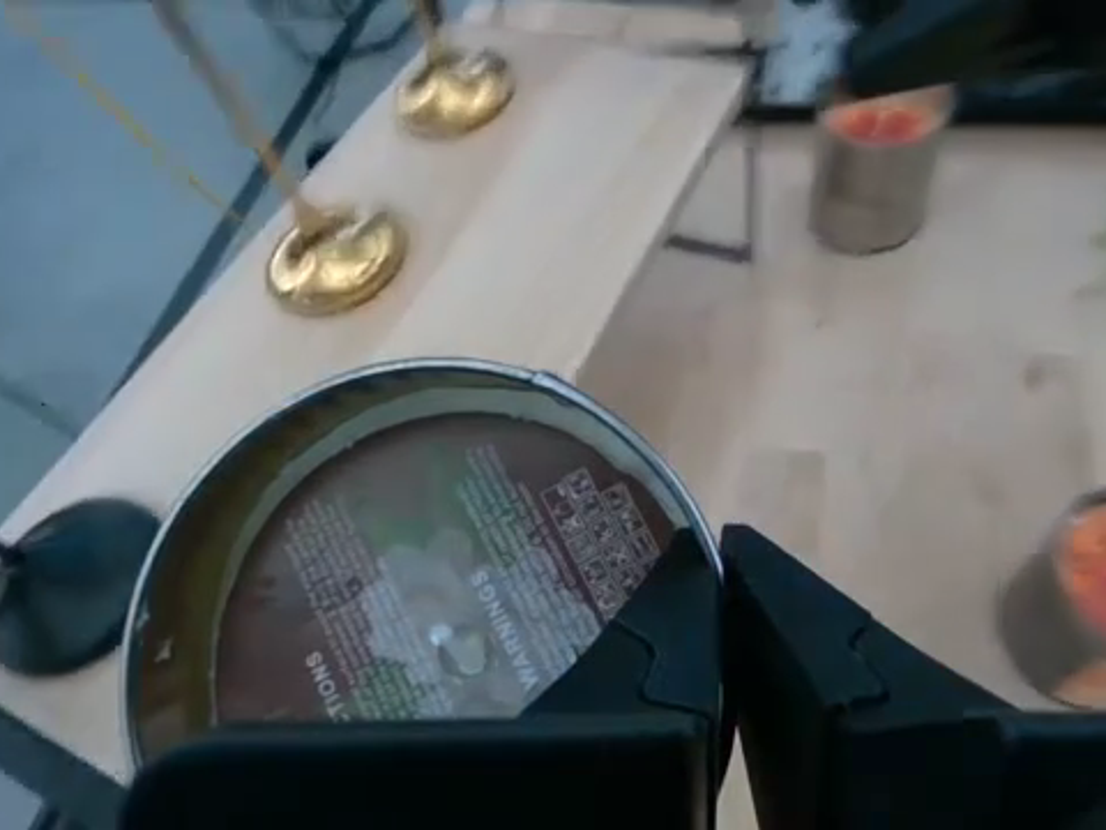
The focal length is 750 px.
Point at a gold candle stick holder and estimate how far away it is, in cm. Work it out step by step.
Location: (455, 93)
Edges: (418, 67), (513, 84)
Size in the image = sqrt((513 - 418)^2 + (84 - 67)^2) = 97 px
Physical size: about 5.6 cm
Distance from the camera = focal length * physical size / size in the image = 750 * 5.6 / 97 = 43.3 cm
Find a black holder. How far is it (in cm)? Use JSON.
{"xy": [56, 598], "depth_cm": 28.0}
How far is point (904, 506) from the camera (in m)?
0.416
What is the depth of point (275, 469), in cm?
12.4
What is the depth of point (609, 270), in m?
0.338
